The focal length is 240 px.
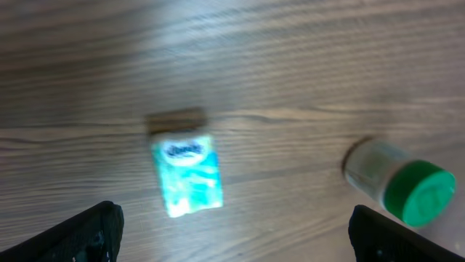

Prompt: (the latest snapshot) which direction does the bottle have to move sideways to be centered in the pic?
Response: Left

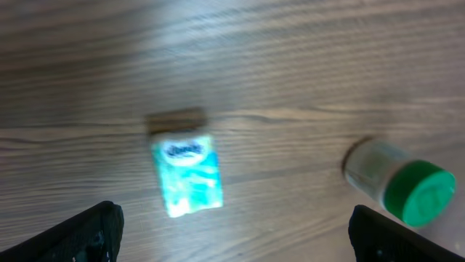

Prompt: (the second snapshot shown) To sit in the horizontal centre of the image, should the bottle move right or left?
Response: Left

